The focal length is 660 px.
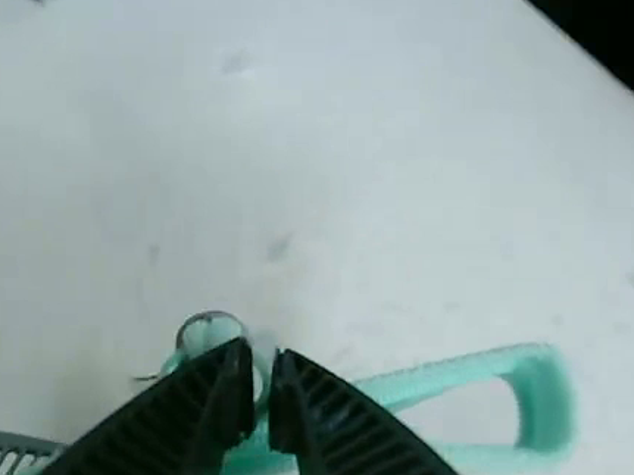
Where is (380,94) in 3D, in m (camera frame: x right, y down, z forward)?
(0.039, -0.088, 0.413)

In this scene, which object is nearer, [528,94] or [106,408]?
[106,408]

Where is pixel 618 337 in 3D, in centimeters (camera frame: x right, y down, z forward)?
(16.6, 5.5, 37.1)

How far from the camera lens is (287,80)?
1.340ft

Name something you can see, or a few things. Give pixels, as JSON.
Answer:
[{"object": "small metal ring", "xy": [202, 331]}]

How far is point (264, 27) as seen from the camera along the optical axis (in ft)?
1.379

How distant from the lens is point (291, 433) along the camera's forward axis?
0.388 feet

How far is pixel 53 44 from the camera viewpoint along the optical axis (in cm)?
39.5

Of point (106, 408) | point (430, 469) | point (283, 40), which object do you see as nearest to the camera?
point (430, 469)

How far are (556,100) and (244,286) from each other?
0.755 ft

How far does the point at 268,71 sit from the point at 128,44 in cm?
8.6

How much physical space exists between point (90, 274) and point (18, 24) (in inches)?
6.58

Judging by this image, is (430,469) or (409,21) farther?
(409,21)

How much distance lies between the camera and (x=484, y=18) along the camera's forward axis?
44.3 cm

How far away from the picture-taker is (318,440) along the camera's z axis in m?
0.105

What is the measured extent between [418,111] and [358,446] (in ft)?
1.089

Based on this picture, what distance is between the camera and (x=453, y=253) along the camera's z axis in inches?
14.90

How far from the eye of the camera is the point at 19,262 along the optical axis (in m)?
0.344
